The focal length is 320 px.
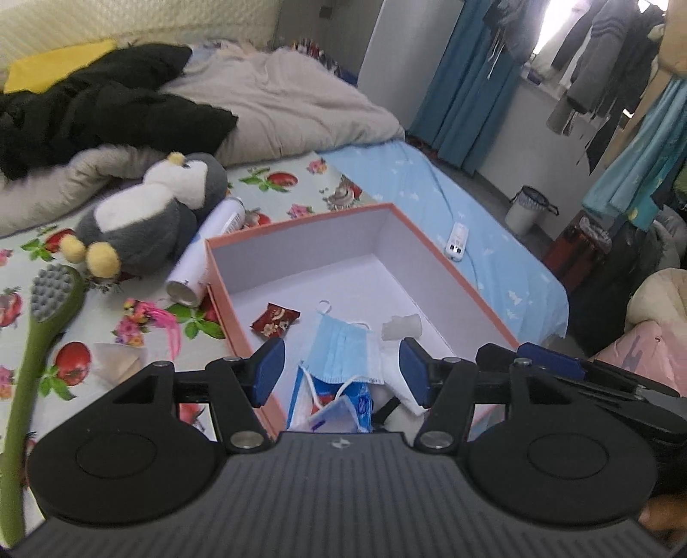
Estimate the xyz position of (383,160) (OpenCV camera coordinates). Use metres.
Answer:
(0.115, -0.312, 0.876)

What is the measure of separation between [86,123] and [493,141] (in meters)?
2.401

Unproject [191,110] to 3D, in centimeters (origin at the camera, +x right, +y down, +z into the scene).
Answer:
(-29.1, -30.7, 51.3)

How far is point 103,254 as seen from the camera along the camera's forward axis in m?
0.326

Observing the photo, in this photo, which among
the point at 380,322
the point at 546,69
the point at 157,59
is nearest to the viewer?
the point at 380,322

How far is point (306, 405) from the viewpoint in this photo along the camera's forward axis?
0.856 ft

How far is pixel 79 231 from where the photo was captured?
1.183 ft

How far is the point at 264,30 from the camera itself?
1498mm

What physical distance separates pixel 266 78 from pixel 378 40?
3.485 feet

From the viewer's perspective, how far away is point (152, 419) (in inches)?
2.32

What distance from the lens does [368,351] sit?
37.8 centimetres

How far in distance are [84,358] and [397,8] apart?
2.108m

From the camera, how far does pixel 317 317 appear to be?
0.471 metres

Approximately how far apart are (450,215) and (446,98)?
72.81 inches

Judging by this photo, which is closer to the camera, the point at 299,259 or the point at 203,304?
the point at 203,304

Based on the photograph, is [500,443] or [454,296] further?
[454,296]

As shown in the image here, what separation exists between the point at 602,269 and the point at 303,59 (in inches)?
66.79

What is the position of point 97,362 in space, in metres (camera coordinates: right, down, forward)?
(-0.307, 0.116, 0.303)

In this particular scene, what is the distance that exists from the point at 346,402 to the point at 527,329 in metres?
0.493

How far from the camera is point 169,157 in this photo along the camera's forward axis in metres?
0.462

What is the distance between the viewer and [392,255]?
552 mm

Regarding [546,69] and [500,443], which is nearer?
[500,443]

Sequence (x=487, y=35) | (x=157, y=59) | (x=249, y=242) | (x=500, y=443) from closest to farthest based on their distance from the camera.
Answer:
(x=500, y=443) → (x=249, y=242) → (x=157, y=59) → (x=487, y=35)
